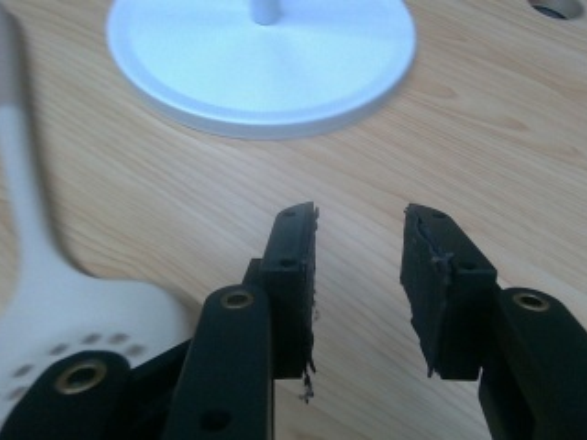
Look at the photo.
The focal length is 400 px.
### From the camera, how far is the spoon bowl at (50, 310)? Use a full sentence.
The camera is separated from the spoon bowl at (50, 310) by 0.174 metres.

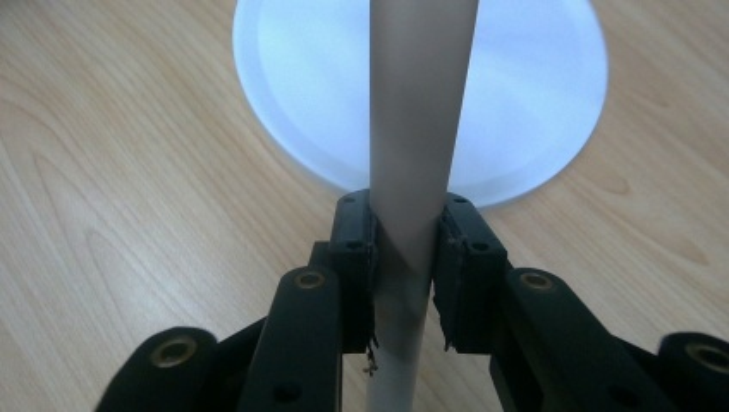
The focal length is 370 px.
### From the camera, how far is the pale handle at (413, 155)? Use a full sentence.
The camera is separated from the pale handle at (413, 155) by 0.075 metres.

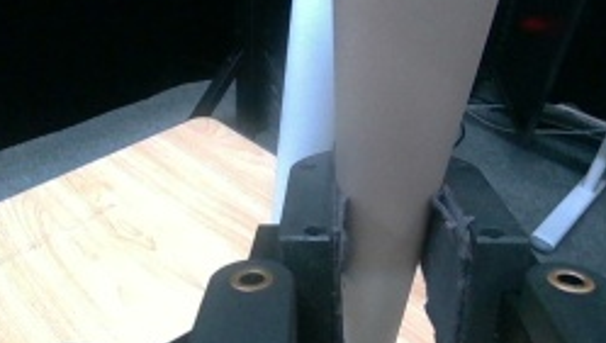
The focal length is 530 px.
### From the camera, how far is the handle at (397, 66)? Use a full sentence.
The camera is separated from the handle at (397, 66) by 0.072 metres.

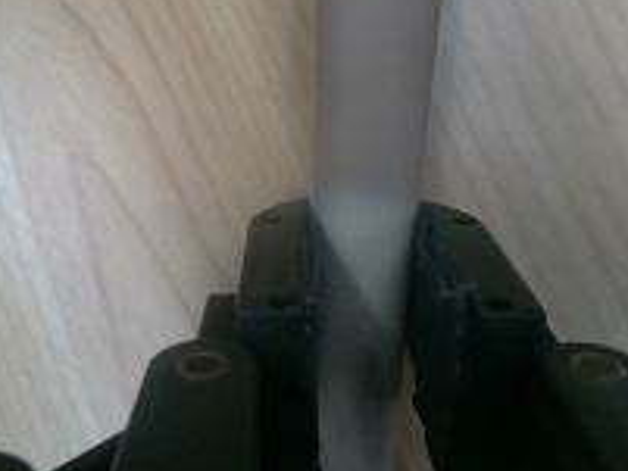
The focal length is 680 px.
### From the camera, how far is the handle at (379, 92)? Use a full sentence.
The camera is separated from the handle at (379, 92) by 0.082 metres.

